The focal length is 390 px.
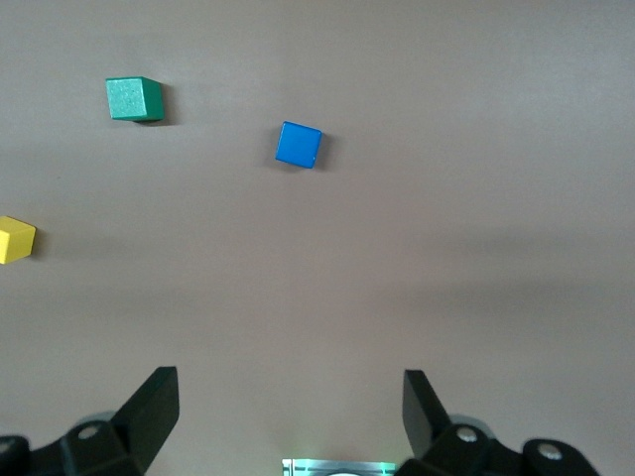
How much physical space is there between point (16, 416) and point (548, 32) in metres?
1.024

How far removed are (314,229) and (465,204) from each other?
220 mm

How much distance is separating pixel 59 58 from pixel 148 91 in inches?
6.00

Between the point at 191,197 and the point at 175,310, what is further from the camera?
the point at 175,310

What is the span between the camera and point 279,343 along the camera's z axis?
61.1 centimetres

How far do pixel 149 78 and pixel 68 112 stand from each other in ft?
0.473

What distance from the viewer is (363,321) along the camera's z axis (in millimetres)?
595

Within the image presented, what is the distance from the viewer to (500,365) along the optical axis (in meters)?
0.601

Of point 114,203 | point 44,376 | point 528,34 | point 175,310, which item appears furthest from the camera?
point 44,376

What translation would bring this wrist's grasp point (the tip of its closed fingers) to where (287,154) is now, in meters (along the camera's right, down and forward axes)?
(-0.031, -0.169, 0.327)

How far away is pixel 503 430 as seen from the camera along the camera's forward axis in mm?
628

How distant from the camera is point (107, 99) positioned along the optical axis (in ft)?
1.757

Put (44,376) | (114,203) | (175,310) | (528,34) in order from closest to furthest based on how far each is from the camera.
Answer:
(528,34)
(114,203)
(175,310)
(44,376)

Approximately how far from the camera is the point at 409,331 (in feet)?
1.953

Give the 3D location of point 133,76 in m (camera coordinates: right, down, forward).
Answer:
(-0.237, -0.207, 0.484)

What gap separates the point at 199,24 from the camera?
506 mm

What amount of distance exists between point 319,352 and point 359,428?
0.156 m

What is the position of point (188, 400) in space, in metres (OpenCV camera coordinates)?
(-0.223, 0.272, 0.645)

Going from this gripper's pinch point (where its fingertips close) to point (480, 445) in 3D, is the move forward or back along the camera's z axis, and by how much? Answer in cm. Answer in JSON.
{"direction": "back", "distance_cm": 6.4}

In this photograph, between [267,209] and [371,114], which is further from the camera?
[267,209]

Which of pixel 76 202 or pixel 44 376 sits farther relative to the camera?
pixel 44 376

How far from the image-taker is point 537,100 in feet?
1.665

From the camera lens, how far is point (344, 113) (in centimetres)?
52.4

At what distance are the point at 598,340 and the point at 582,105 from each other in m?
0.350

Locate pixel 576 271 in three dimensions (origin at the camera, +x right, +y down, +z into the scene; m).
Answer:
(0.377, 0.047, 0.559)

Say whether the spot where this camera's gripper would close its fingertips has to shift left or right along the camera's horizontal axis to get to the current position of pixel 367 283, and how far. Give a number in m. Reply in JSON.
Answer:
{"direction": "right", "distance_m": 0.082}

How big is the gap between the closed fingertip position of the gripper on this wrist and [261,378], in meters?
0.501
